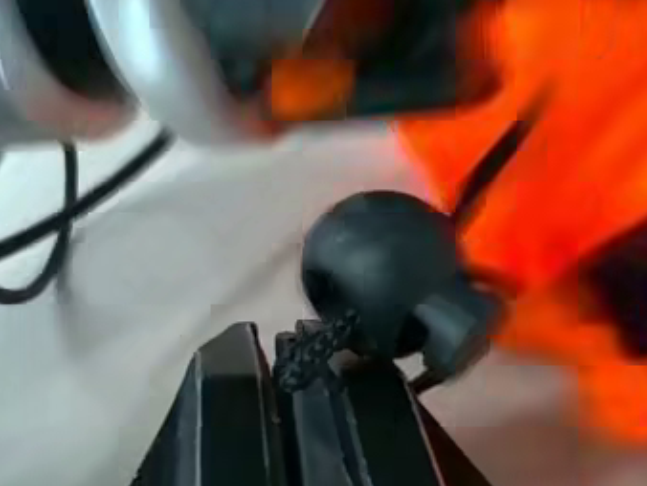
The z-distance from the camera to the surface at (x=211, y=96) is 95 millimetres.
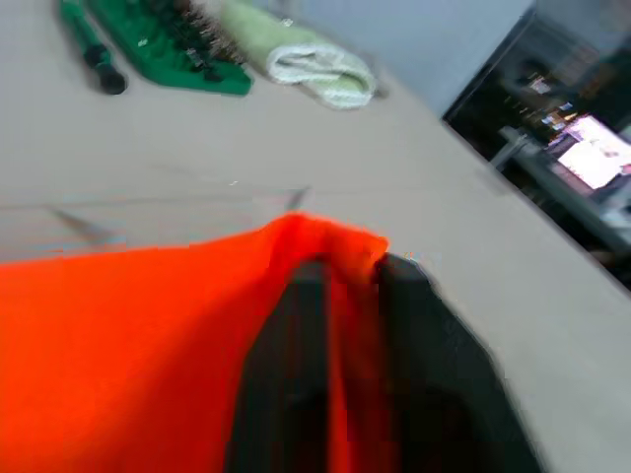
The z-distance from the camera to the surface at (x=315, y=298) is 73 millimetres.
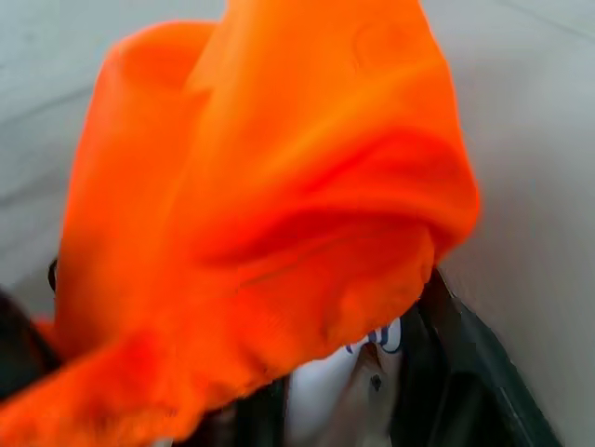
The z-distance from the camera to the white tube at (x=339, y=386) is 66 millimetres.
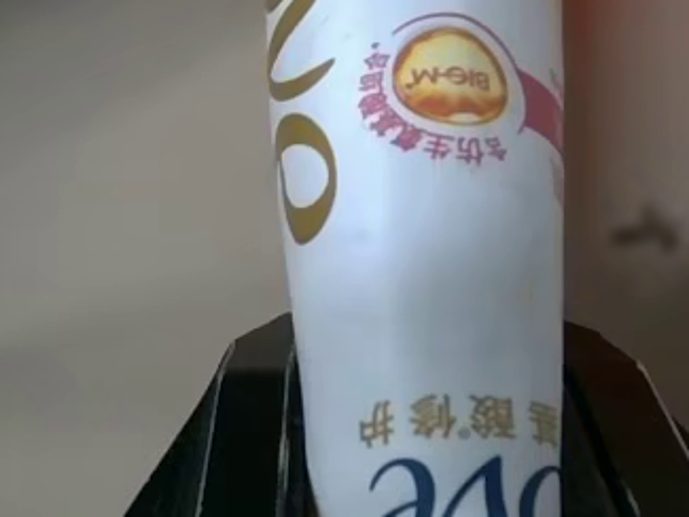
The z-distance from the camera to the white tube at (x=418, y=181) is 65 millimetres.
